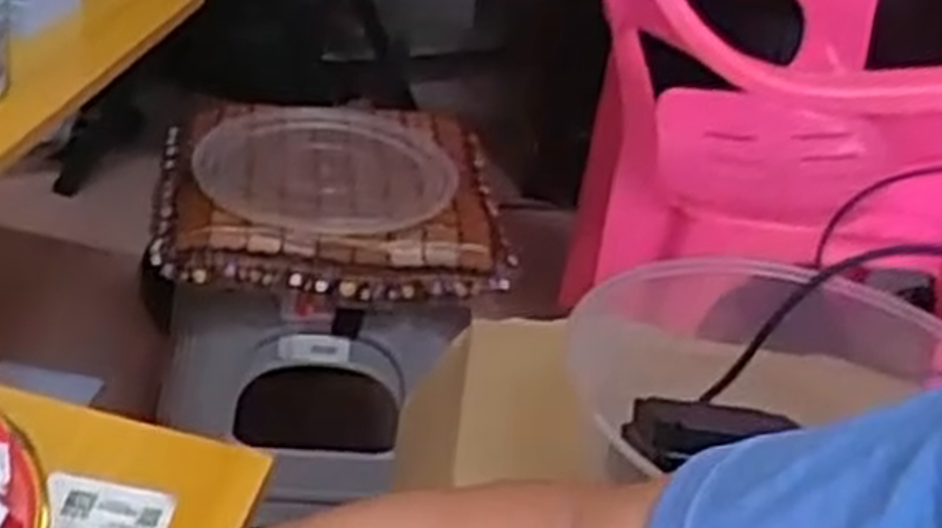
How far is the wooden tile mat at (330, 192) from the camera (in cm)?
115.8
